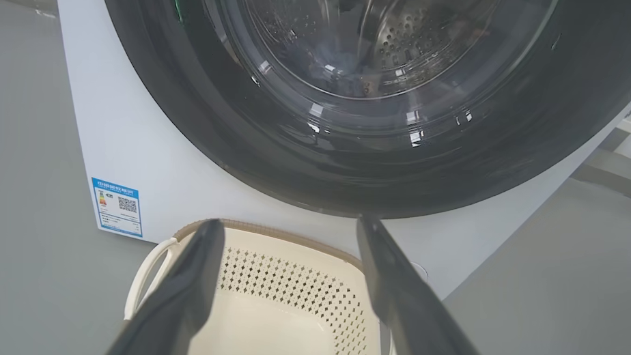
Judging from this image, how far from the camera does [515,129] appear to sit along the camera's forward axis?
31.6 cm

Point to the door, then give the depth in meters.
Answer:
(205,98), 0.309 meters

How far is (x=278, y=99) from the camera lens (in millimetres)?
336

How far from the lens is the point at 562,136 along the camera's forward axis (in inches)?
11.65

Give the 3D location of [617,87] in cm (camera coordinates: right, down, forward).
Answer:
(23.4, -7.0, 25.7)

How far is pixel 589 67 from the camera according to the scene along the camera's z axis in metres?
0.27

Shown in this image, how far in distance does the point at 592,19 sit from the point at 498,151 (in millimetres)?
128

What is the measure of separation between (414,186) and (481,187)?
6.4cm

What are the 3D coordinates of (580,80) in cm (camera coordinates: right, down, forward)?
(21.6, -7.9, 27.3)

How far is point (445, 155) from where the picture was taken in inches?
13.65

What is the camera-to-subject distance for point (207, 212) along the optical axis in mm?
423

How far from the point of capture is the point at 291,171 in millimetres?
356

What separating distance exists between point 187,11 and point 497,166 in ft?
1.04

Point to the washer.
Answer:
[136,153]

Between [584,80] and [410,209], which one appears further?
[410,209]

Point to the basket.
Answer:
(307, 295)

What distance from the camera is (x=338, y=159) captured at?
0.35 metres

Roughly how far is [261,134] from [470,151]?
8.23 inches
